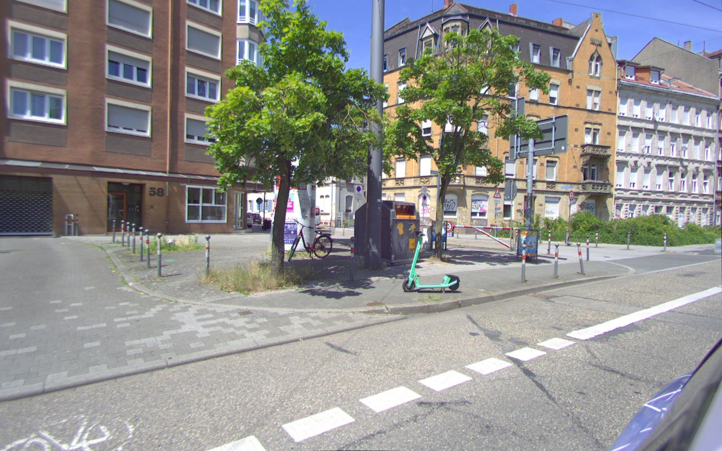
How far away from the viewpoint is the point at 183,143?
22507 mm

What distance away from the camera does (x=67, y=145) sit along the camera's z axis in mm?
18783

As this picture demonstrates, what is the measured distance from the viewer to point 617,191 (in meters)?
36.7

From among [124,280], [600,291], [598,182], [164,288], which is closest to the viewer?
[164,288]

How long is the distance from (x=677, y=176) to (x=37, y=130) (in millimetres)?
53989

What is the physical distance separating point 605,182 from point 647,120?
932 cm

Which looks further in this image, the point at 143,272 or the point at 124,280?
the point at 143,272

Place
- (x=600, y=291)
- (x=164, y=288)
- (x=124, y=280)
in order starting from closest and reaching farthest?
1. (x=164, y=288)
2. (x=124, y=280)
3. (x=600, y=291)

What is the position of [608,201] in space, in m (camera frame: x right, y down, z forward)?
(24.59, -1.83, 36.40)

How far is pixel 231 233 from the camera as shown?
24845 millimetres

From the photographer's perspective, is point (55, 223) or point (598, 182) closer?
point (55, 223)

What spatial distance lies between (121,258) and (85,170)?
1132cm

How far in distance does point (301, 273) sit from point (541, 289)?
5.45 meters

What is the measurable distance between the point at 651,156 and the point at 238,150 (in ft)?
148

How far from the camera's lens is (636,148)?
37800 mm

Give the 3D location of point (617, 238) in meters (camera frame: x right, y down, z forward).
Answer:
(16.40, 1.03, 23.42)

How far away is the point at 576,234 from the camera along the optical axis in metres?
25.8

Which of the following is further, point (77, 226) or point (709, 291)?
point (77, 226)

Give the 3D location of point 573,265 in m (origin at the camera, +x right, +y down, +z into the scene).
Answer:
(7.18, 1.41, 12.35)

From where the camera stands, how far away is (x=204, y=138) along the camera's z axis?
28.3 feet

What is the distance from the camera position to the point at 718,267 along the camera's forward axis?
13.2 metres

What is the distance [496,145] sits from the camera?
32479 mm

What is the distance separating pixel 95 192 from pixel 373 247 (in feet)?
57.0
